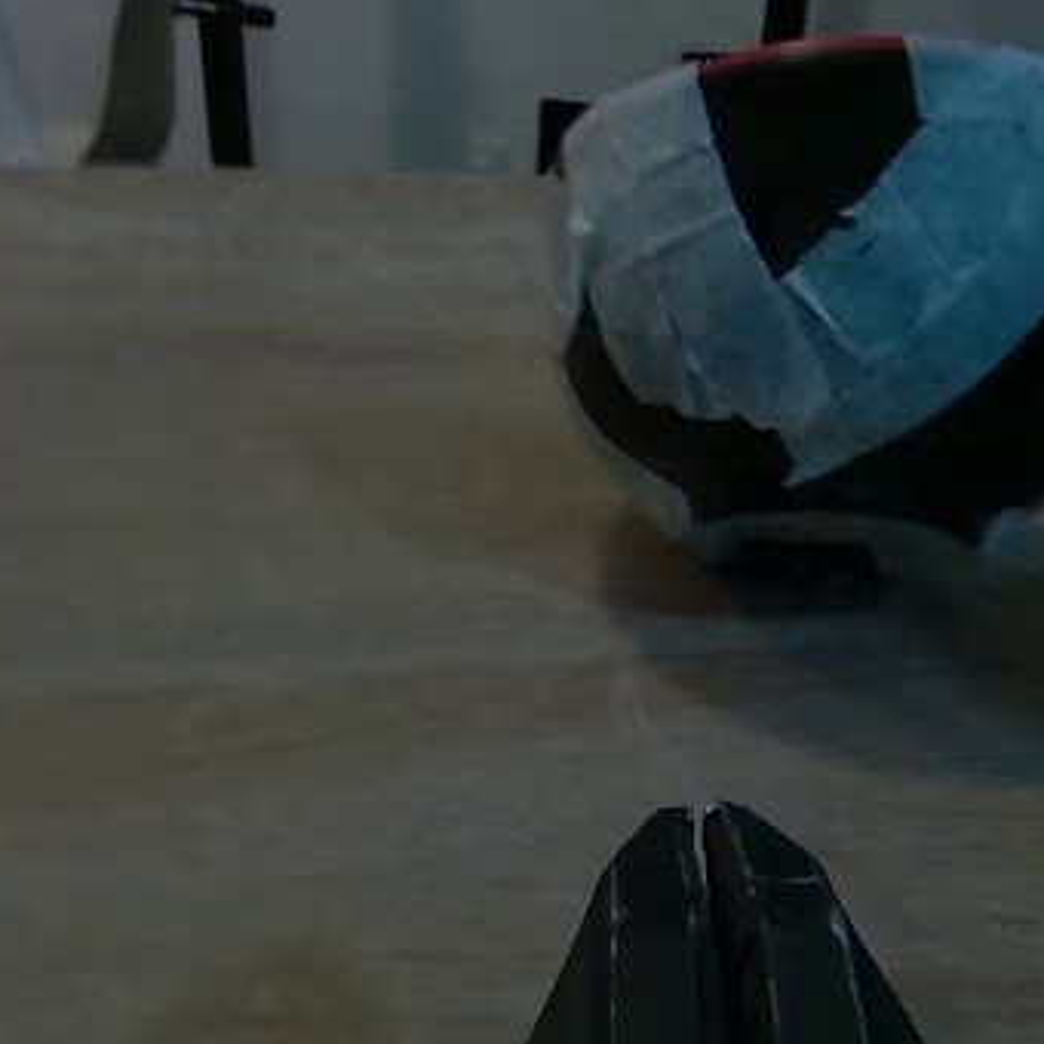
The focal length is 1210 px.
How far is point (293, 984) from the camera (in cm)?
13.6
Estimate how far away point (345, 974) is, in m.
0.138
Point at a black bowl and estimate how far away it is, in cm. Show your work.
Pixel: (858, 274)
Opposite edges: (853, 37), (882, 524)
Apparent size = sqrt((882 - 853)^2 + (524 - 37)^2) = 488 px
True size: about 7.3 cm
Depth = focal length * true size / apparent size = 1210 * 7.3 / 488 = 18.1 cm
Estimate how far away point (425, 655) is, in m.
0.192
